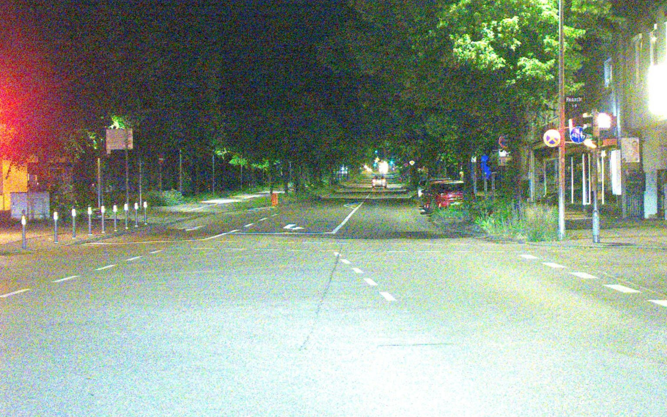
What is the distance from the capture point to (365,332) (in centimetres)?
1480

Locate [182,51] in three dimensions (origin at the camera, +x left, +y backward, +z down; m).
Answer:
(6.84, -67.46, -7.06)

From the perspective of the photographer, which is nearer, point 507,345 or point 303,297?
point 507,345

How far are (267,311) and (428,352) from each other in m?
4.31

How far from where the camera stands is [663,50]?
154 ft

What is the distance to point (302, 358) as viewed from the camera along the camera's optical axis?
492 inches

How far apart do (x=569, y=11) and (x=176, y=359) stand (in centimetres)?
2828

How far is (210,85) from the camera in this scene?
233 feet

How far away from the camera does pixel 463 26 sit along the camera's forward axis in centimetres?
4018

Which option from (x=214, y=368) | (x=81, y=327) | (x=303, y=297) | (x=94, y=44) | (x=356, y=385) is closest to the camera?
(x=356, y=385)

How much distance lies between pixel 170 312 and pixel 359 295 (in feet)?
12.4

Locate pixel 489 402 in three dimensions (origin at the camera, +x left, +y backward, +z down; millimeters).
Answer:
(-1067, -10175, 1317)

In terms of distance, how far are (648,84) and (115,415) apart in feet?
139

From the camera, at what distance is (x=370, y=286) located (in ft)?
71.2

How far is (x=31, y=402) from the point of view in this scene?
10.00m

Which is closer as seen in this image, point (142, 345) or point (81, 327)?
point (142, 345)

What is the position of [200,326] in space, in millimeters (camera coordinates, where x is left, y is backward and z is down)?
(1372, -15362, 1212)

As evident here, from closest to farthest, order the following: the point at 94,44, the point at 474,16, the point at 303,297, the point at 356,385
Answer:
the point at 356,385, the point at 303,297, the point at 474,16, the point at 94,44

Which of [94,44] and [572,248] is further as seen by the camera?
[94,44]

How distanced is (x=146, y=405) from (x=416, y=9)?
108 ft

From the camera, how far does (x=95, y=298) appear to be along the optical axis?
61.4ft

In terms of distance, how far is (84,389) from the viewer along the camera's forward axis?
10782 mm

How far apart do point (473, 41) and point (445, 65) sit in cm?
206
